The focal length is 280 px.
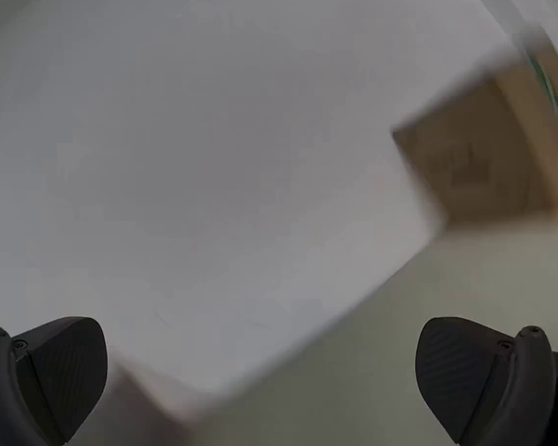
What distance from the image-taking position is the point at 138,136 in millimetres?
1054

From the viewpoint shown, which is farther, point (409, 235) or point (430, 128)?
point (409, 235)

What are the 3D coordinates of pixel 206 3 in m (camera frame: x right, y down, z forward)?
(-0.353, -1.103, 1.068)

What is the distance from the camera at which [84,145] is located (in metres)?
1.046

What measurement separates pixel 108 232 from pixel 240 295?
62.6 centimetres

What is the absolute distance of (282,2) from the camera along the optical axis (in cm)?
108.0

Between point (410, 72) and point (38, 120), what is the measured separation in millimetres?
1930

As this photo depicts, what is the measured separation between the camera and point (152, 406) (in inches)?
34.97

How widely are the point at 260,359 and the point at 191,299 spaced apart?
375 millimetres

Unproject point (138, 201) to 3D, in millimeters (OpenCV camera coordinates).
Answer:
(-579, -81, 1052)

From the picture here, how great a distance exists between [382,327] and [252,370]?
551 millimetres

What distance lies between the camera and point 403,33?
3.594ft

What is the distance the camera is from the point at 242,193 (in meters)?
1.065

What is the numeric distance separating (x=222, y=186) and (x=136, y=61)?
0.772 metres

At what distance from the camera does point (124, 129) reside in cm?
105.2

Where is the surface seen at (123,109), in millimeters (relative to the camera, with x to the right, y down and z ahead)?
(-702, -503, 1053)

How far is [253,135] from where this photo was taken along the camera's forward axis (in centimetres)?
106.9

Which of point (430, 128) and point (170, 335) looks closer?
point (430, 128)

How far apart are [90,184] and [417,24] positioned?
71.66 inches

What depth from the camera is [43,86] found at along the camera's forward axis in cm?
103.6

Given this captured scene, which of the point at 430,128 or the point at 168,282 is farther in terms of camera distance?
the point at 168,282
